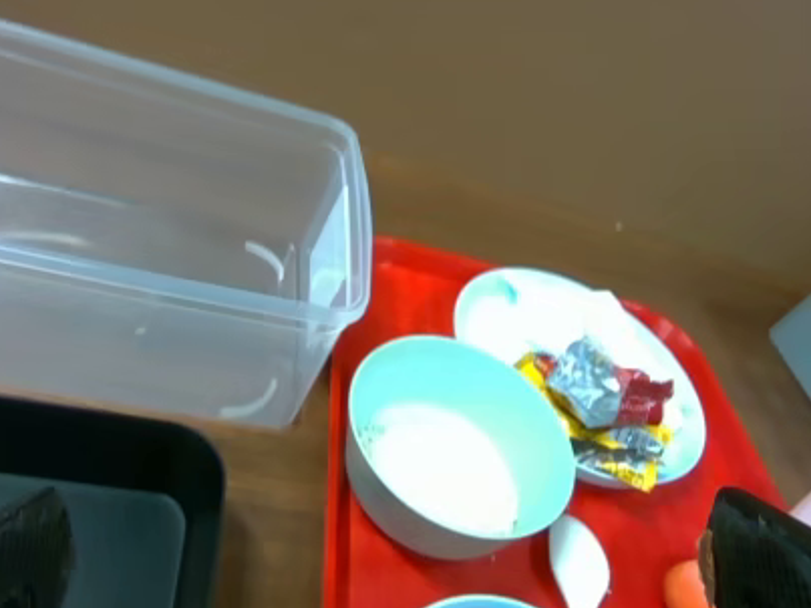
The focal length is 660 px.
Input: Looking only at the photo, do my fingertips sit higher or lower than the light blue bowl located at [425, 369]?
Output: lower
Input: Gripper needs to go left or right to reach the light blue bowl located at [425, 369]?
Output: right
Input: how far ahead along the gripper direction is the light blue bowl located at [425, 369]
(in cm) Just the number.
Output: 23.9
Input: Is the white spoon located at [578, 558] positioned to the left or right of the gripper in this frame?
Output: right
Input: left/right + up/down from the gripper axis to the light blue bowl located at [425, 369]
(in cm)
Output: right by 1.8 and down by 12.8
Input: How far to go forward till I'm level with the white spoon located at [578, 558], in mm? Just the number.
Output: 167
